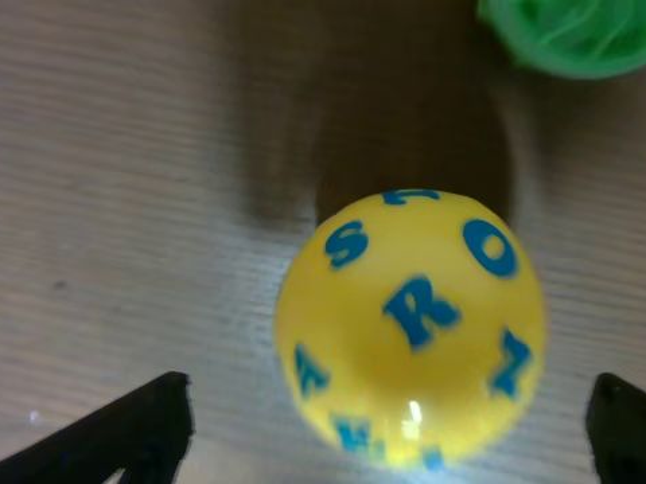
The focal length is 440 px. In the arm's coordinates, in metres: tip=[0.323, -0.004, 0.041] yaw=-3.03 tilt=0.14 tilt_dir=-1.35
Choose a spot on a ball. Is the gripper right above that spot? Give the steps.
Ball: at (411, 327)
Spot straight below the gripper: (378, 396)
Offset right in the picture ≈ 0.006 m
Offset up in the picture ≈ 0.023 m
Picture right, in the arm's axes = (cos(yaw), sin(yaw)) = (cos(-3.03), sin(-3.03)) = (-0.994, -0.111)
Picture up, in the arm's axes = (-sin(yaw), cos(yaw)) = (0.111, -0.994)
Move = offset right · picture right + offset up · picture up = 0.006 · (-0.994, -0.111) + 0.023 · (0.111, -0.994) = (-0.003, -0.024) m
Target = tip + move = (0.323, -0.004) + (-0.003, -0.024) = (0.320, -0.028) m
Distance to move = √((-0.003)² + (-0.024)²) = 0.024 m
Lined up (within 0.02 m)? 0.024 ≥ 0.02, so no
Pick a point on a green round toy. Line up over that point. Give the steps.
Green round toy: at (584, 39)
Spot straight below the gripper: (378, 396)
Offset right in the picture ≈ 0.044 m
Offset up in the picture ≈ 0.075 m
Picture right, in the arm's axes = (cos(yaw), sin(yaw)) = (cos(-3.03), sin(-3.03)) = (-0.994, -0.111)
Picture up, in the arm's axes = (-sin(yaw), cos(yaw)) = (0.111, -0.994)
Move = offset right · picture right + offset up · picture up = 0.044 · (-0.994, -0.111) + 0.075 · (0.111, -0.994) = (-0.035, -0.079) m
Target = tip + move = (0.323, -0.004) + (-0.035, -0.079) = (0.288, -0.083) m
Distance to move = √((-0.035)² + (-0.079)²) = 0.086 m
Lined up already (within 0.02 m)? 0.086 ≥ 0.02, so no
